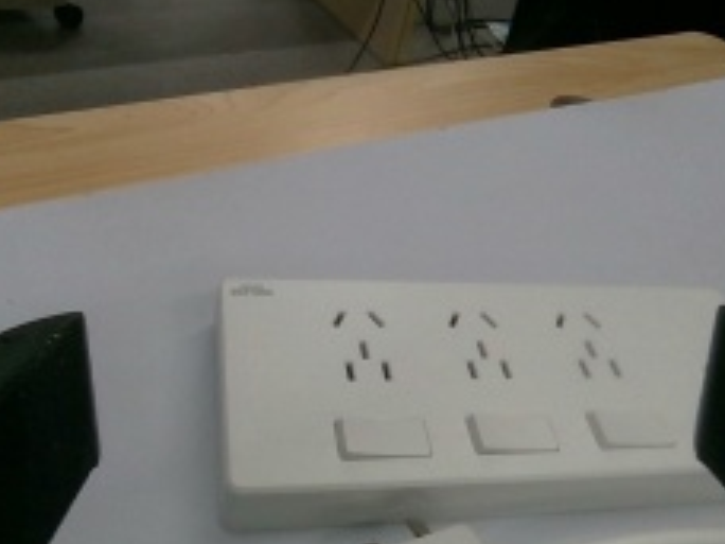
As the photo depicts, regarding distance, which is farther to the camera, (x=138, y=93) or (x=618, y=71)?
(x=138, y=93)

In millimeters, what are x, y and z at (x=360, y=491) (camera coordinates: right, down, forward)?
(-1, 65, 203)

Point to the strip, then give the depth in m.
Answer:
(462, 396), 0.234 m

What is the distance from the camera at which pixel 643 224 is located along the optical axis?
376 millimetres

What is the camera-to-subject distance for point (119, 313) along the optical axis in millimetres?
261

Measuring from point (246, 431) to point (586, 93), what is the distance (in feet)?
1.360

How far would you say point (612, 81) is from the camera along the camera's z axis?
21.51 inches

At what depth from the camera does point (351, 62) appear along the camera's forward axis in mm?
1803

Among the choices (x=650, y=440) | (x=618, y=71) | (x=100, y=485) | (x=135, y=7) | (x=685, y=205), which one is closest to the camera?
(x=100, y=485)

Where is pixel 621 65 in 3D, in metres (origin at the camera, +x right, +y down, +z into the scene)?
(0.208, -0.166, 0.573)

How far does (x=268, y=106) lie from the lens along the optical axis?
0.427m

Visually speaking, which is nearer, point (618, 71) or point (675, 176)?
point (675, 176)

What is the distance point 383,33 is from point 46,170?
4.897 feet

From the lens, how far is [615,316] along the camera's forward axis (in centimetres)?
28.0

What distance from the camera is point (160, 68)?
161.2 centimetres

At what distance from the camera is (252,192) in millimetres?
330

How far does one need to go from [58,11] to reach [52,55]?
16.1 cm

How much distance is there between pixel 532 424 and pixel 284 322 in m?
0.090
